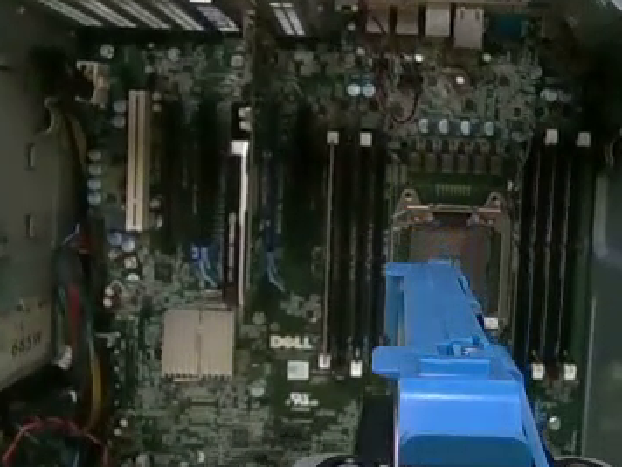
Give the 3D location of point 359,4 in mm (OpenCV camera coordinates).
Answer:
(29, -137, 409)

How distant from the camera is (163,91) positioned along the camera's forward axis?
449 mm

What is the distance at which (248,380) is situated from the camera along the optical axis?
0.462 metres

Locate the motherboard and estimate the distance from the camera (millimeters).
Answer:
(353,226), 445 millimeters

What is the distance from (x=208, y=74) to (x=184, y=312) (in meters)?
0.153

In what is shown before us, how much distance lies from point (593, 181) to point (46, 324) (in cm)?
35.3

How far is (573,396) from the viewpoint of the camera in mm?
447

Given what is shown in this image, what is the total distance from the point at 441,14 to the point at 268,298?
0.682 ft

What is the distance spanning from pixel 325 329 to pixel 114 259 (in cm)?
14.3

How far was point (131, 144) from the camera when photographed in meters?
0.442

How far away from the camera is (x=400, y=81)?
1.428ft

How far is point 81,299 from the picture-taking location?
391mm

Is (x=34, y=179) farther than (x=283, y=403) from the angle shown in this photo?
No

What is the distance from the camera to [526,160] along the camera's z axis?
43.7 centimetres

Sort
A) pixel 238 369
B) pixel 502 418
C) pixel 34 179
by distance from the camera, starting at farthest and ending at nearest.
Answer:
pixel 238 369, pixel 34 179, pixel 502 418

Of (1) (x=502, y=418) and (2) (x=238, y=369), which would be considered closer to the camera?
(1) (x=502, y=418)

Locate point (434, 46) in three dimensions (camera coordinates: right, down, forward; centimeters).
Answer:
(7.8, -11.8, 43.0)

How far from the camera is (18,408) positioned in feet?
1.419
